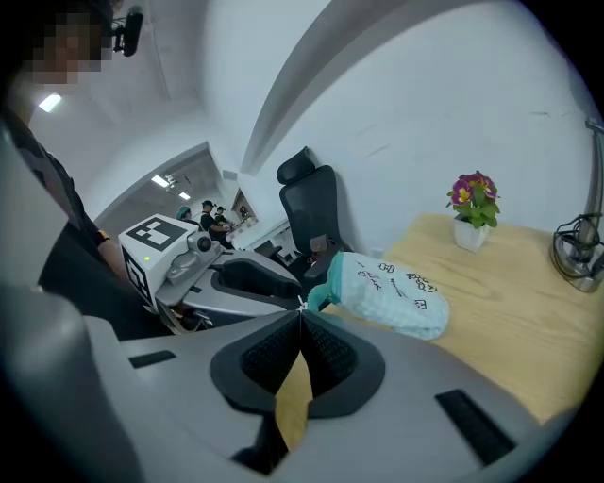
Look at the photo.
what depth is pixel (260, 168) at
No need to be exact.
About 154 cm.

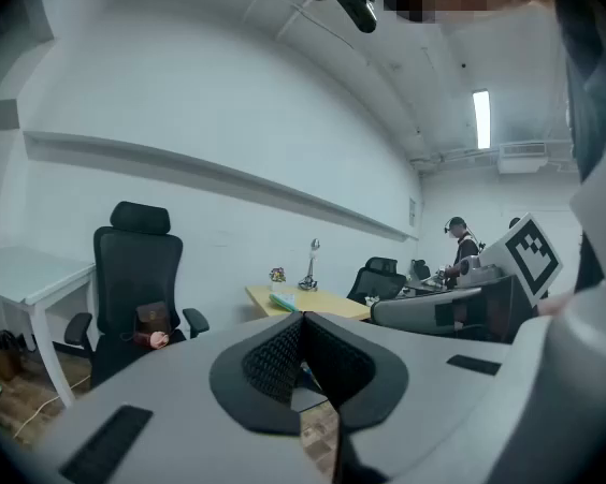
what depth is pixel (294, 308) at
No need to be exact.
About 73 cm.

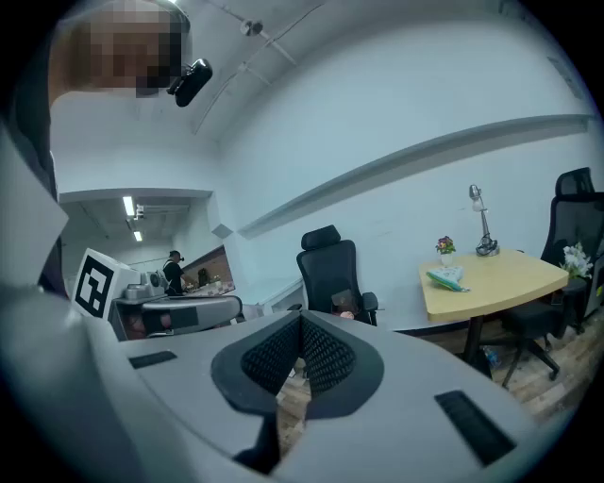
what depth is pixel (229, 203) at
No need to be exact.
About 191 cm.

